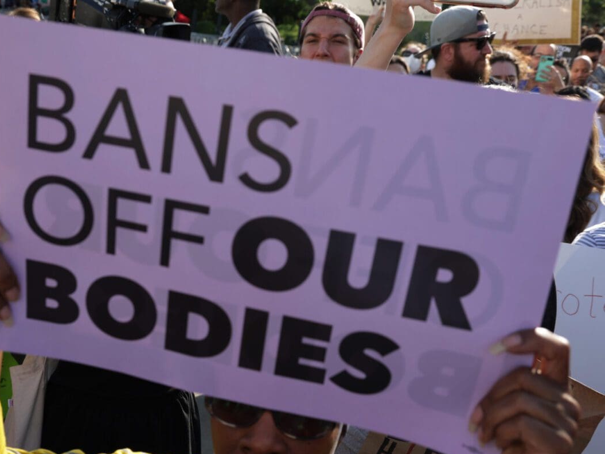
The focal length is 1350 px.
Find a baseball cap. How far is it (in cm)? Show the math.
Pixel: (456, 24)
Endpoints: (416, 54), (483, 11)
Span in pixels = √((483 - 416)² + (54 - 11)²) = 80 px
Real span ≈ 20.4 cm
Depth = focal length × real span / span in pixels = 1350 × 20.4 / 80 = 344.2 cm
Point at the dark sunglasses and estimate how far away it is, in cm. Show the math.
Pixel: (279, 418)
Endpoints: (205, 406), (330, 431)
Span in pixels = √((330 - 205)² + (431 - 406)²) = 127 px
Real span ≈ 16.5 cm
Depth = focal length × real span / span in pixels = 1350 × 16.5 / 127 = 175.4 cm
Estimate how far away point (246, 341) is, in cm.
164.9
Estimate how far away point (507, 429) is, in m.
1.537
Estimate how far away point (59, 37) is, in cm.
159.7
